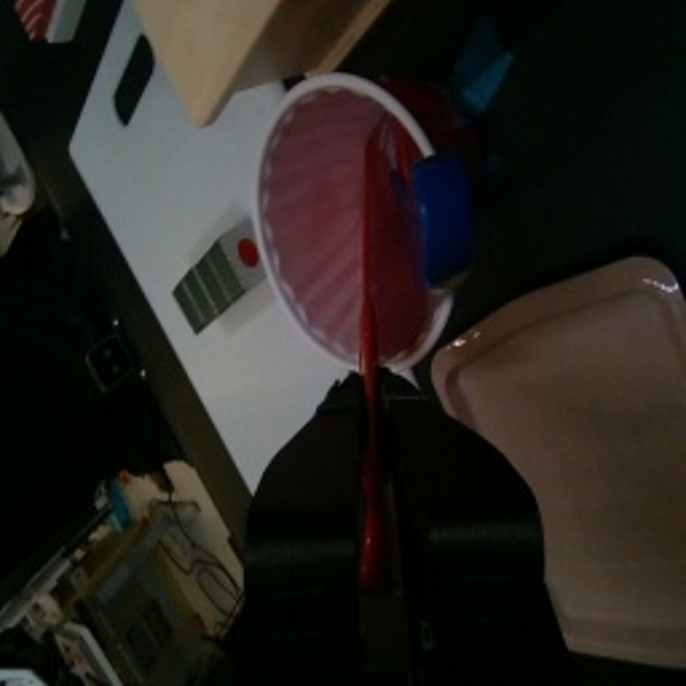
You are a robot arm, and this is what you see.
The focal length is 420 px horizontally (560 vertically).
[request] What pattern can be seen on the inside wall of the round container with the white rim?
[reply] The inside wall has slanting, fluted ridges.
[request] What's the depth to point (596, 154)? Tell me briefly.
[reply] Looking through the camera, point (596, 154) is about 8.5in away.
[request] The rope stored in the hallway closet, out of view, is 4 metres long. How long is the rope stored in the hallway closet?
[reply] The rope in the hallway closet is 4 metres long.
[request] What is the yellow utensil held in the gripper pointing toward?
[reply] The utensil is red, not yellow; it points into the round container.
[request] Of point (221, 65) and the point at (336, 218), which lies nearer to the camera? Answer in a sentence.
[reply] For point (221, 65) versus the point at (336, 218), closer to the camera is point (221, 65).
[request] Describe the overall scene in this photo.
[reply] A black gripper holds a thin red utensil that reaches into a pinkish, white-rimmed container with a blue object at its edge. Nearby are a white board with a small green and white block on it, a wooden object and a pale pinkish tray, all on a dark surface. The lighting is dim, and there is clutter with wires at the lower left.
